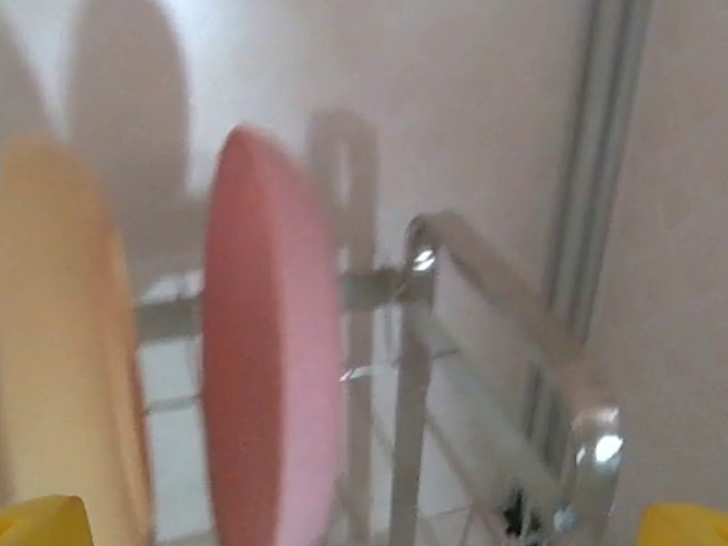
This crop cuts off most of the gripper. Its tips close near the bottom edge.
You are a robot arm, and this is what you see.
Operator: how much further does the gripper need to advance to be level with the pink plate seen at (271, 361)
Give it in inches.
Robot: 4.9 in along the approach axis.
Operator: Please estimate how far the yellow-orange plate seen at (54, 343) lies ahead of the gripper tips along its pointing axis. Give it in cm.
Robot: Still 10.6 cm.
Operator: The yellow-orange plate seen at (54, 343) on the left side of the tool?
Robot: Yes.
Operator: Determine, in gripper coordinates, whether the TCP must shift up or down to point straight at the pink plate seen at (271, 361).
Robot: It's down.
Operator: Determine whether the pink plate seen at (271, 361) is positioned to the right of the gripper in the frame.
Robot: No.
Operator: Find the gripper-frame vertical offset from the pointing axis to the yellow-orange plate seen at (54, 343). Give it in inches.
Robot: It's 1.4 in down.
